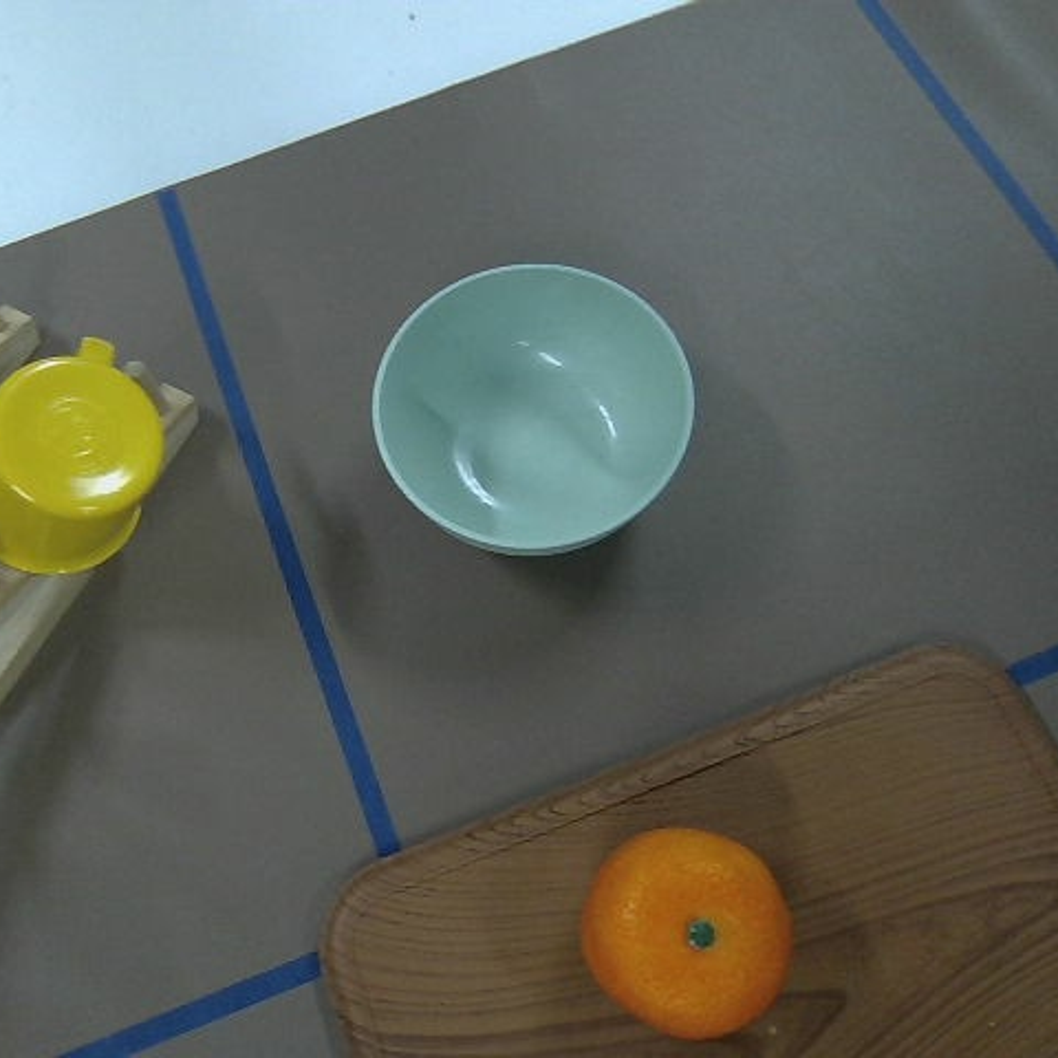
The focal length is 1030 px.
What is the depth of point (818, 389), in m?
0.48
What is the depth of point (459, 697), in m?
0.44
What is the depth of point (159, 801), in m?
0.44
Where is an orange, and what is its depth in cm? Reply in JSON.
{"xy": [684, 924], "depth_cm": 34.3}
